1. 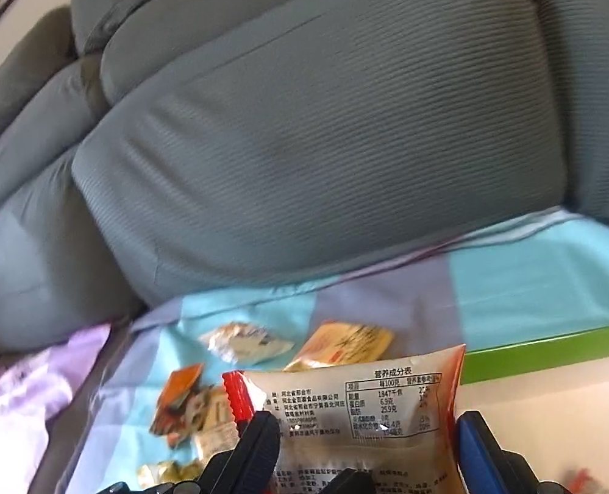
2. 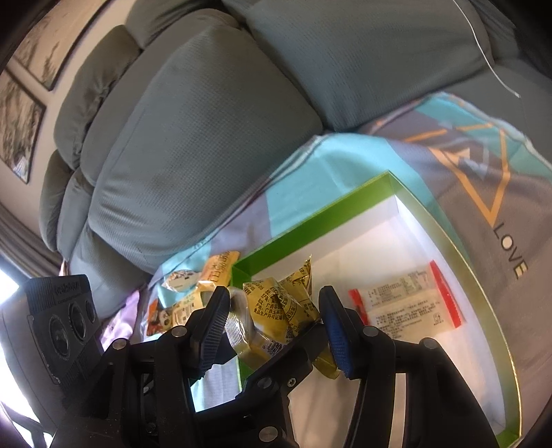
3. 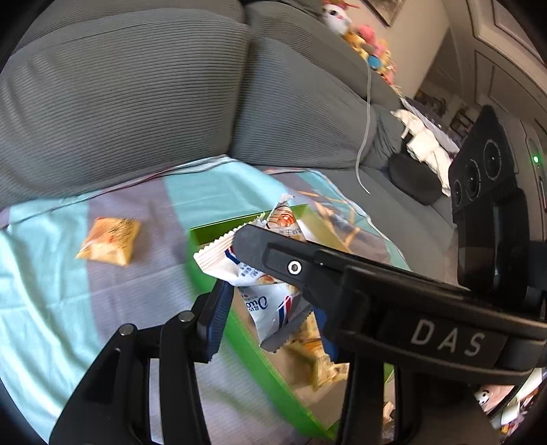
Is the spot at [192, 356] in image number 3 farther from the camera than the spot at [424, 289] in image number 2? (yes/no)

no

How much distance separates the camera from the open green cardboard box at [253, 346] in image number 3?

about 0.156m

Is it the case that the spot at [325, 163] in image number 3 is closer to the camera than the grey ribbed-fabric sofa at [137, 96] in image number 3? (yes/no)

no

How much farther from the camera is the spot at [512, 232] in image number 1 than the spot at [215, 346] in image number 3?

0.326m

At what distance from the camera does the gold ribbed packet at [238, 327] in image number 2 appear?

about 0.108m

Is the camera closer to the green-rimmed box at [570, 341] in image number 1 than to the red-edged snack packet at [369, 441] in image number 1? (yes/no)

no

